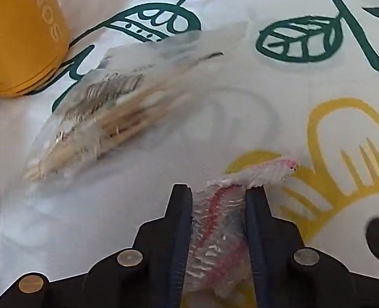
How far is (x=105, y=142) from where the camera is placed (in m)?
0.139

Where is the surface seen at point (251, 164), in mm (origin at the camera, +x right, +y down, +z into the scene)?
(26, 5, 140)

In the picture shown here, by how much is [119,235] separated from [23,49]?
0.113 meters

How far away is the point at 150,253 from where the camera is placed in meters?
0.087

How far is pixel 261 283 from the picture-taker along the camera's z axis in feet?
0.259

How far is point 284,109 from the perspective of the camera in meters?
0.152

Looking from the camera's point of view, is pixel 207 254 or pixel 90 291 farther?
pixel 207 254

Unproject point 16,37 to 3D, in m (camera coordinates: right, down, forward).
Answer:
(-0.095, -0.059, 0.154)

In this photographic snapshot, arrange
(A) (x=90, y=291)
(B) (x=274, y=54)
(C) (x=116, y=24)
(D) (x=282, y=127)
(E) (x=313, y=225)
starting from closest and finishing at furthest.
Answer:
(A) (x=90, y=291)
(E) (x=313, y=225)
(D) (x=282, y=127)
(B) (x=274, y=54)
(C) (x=116, y=24)

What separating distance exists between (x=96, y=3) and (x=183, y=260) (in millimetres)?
212

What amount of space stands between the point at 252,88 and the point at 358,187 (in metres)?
0.072

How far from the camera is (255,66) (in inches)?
6.69

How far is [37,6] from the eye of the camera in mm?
155

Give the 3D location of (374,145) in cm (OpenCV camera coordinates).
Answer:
(8.3, -0.2, 13.4)

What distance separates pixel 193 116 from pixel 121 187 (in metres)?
0.048

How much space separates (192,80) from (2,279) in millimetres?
138

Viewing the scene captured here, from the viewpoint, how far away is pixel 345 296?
6.4 centimetres

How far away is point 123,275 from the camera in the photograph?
77 mm

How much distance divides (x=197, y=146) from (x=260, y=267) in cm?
7.5

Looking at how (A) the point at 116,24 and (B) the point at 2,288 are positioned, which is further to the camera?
(A) the point at 116,24

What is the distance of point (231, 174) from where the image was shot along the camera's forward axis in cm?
13.8

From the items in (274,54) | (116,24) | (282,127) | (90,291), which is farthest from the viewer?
(116,24)
